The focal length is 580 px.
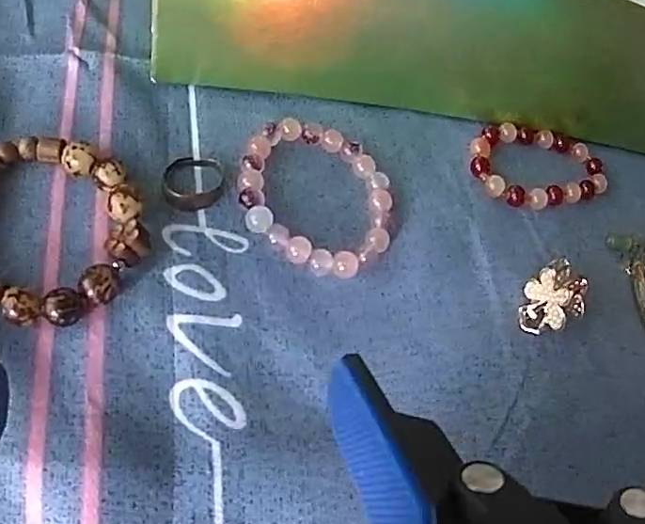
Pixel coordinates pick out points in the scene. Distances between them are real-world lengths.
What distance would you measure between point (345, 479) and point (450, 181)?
0.377ft

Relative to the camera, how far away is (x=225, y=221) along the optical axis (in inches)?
6.98

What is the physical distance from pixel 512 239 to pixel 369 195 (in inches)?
2.23

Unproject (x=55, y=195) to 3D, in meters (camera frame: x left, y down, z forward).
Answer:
(0.083, -0.021, 0.166)

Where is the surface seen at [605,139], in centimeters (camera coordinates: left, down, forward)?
(-13.4, -5.1, 24.2)

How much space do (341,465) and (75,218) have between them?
10.6 centimetres

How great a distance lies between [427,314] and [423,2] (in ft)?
0.326

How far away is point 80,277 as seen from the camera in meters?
0.148

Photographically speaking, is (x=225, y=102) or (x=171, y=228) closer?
(x=171, y=228)

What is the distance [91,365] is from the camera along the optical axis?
0.469ft

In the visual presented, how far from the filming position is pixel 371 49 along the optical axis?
192 mm

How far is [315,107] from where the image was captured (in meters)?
0.212

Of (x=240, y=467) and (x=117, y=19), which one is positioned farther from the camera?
(x=117, y=19)

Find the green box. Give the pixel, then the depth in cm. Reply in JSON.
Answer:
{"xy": [401, 28], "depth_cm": 18.5}

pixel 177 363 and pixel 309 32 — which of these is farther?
pixel 309 32

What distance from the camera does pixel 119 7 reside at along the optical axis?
218 mm

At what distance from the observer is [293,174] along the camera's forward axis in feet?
0.632

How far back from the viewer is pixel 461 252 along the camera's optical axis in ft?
0.639

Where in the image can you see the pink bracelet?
(316, 197)
